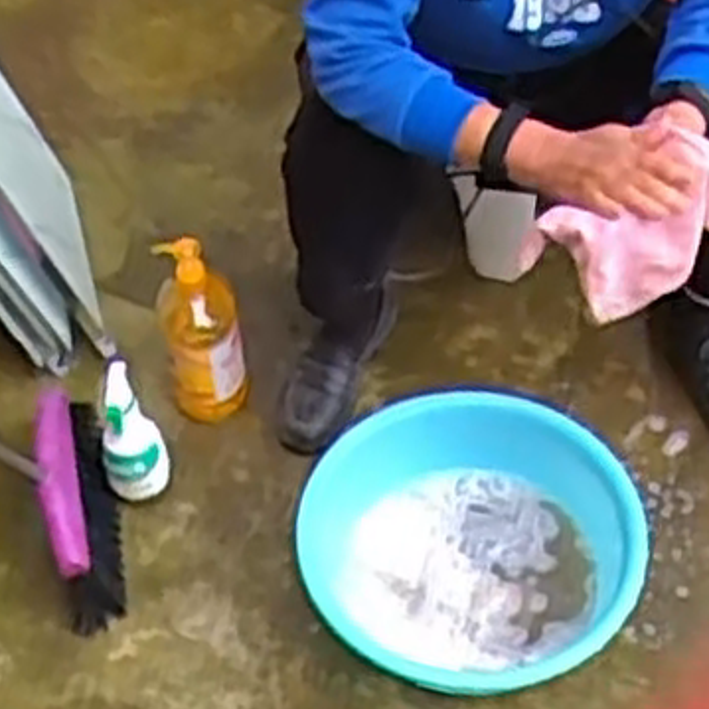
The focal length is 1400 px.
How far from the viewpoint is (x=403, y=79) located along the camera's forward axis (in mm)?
1291

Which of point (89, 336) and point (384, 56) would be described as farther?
point (89, 336)

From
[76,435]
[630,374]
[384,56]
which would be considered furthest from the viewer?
[630,374]

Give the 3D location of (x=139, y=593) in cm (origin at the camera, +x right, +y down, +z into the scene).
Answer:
(-25.1, 27.7, 165.5)

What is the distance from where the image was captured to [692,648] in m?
1.618

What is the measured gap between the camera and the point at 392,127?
1.328 meters

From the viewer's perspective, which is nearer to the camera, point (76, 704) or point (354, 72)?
point (354, 72)

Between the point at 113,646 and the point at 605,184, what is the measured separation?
0.793 meters

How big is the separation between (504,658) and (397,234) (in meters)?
0.507

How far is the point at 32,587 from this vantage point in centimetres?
168.2

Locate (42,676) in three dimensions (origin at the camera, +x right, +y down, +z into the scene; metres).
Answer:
(-0.348, 0.358, 1.588)

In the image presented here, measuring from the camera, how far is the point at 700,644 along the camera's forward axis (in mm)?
1618

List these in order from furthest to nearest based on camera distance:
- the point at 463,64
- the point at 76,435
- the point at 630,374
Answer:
the point at 630,374 > the point at 76,435 > the point at 463,64

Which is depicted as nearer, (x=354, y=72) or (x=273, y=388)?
(x=354, y=72)

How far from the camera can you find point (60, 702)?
156.6 centimetres

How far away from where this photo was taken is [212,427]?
5.831ft

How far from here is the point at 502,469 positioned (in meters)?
1.711

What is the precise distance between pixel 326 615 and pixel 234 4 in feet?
3.223

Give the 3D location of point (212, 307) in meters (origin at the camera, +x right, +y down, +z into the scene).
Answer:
(-0.171, -0.058, 1.686)

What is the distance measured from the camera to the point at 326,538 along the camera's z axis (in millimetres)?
1633

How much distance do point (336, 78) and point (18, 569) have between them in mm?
753

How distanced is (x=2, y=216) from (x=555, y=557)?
76.2cm

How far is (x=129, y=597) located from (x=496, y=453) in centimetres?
46.4
